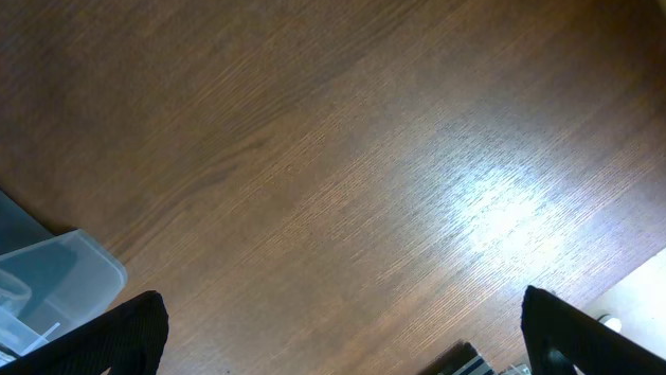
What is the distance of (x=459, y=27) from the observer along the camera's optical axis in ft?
1.06

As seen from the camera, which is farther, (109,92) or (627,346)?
(109,92)

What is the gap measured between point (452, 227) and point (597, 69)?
0.21 m

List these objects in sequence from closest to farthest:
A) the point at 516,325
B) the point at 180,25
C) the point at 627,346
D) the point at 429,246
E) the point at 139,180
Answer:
1. the point at 627,346
2. the point at 180,25
3. the point at 139,180
4. the point at 429,246
5. the point at 516,325

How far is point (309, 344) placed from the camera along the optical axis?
37.4 cm

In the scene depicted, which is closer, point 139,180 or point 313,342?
point 139,180

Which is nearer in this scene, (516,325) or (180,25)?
(180,25)

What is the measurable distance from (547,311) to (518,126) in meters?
0.31

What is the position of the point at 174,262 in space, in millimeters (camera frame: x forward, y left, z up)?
(343, 159, -75)

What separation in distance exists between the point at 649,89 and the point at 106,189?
0.55 metres

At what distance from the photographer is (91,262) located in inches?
12.86

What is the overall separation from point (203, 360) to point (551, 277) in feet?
1.29

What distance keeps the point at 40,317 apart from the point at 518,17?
0.49m

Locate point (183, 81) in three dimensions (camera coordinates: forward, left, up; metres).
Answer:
(0.310, 0.136, 0.097)

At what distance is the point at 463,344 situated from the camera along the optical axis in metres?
0.39

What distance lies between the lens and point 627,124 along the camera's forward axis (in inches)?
14.00

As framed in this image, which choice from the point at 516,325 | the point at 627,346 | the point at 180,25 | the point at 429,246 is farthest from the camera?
the point at 516,325

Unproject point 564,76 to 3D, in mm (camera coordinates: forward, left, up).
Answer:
(340, -231, 110)

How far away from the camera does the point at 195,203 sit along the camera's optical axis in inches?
13.11

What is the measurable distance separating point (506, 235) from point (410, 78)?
196 millimetres

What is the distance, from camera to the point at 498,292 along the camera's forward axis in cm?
38.2

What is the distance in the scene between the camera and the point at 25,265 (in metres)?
0.28

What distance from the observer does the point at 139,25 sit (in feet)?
0.98
